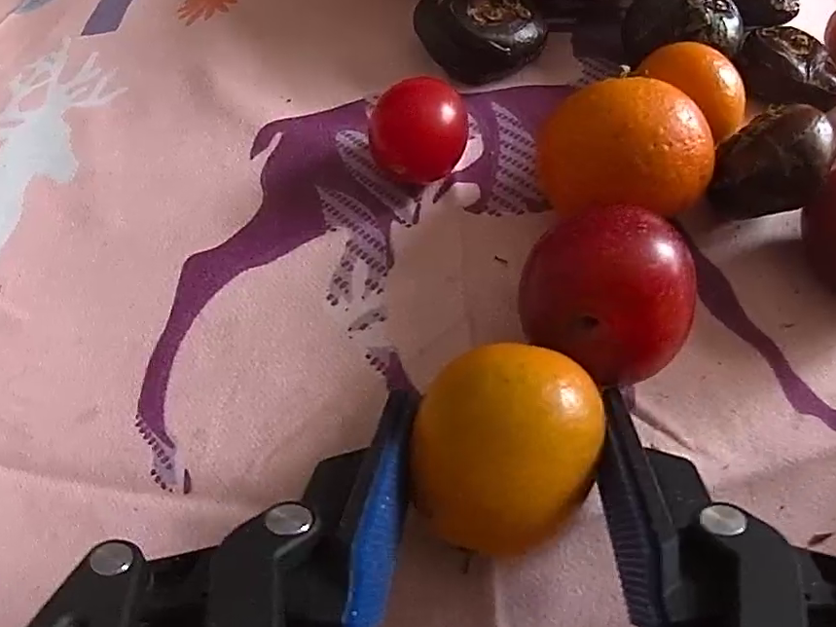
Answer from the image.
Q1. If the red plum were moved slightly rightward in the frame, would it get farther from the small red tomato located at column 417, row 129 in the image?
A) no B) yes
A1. B

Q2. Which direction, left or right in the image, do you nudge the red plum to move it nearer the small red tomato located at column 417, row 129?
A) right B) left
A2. B

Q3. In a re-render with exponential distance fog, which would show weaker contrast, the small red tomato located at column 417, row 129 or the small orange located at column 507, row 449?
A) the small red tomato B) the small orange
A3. A

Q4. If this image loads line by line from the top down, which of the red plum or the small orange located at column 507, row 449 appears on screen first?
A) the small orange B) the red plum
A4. B

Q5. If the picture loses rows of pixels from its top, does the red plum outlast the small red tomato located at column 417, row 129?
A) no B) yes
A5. B

